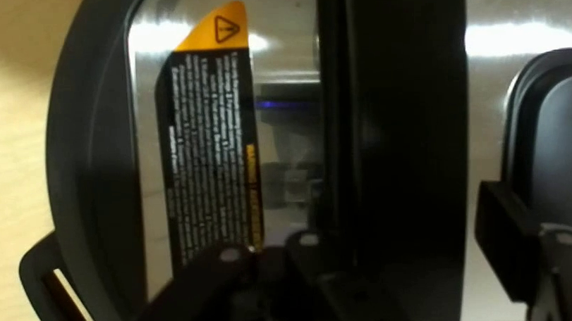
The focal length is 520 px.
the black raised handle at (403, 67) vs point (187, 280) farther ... black raised handle at (403, 67)
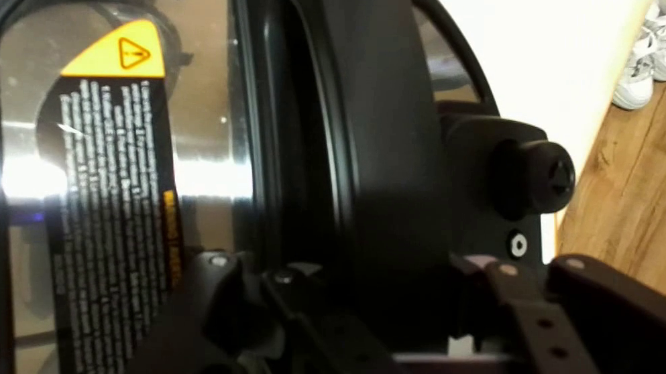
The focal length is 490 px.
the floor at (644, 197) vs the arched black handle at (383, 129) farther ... floor
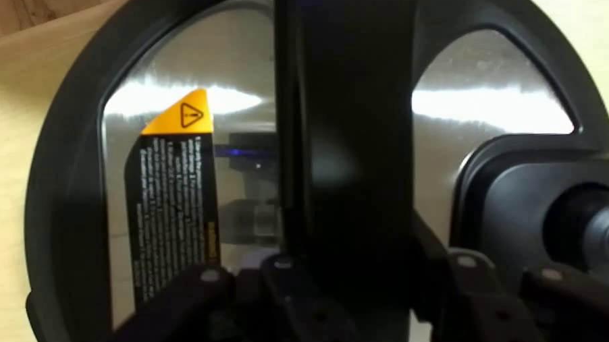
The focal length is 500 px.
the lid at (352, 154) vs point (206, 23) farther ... point (206, 23)
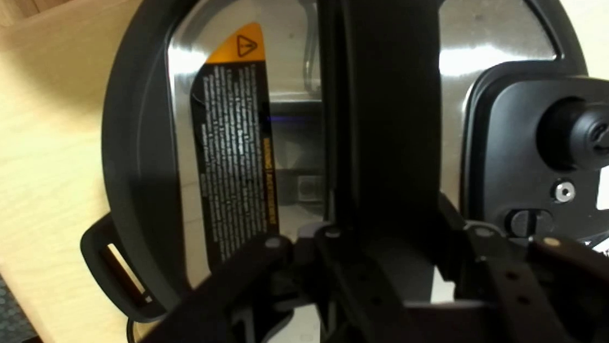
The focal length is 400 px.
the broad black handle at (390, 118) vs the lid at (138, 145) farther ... lid
